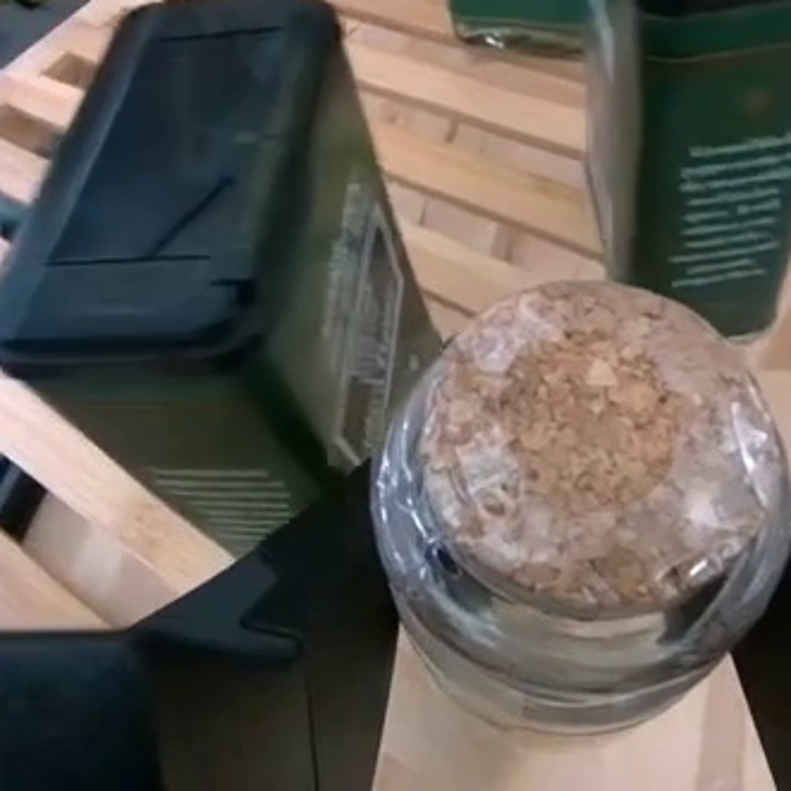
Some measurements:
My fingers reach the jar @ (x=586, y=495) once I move 0.1 cm right, 2.1 cm up and 3.5 cm back.
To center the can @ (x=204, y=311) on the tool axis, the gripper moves 3.6 cm left and 3.4 cm up.
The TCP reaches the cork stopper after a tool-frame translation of 0.2 cm right, 2.5 cm up and 3.1 cm back.
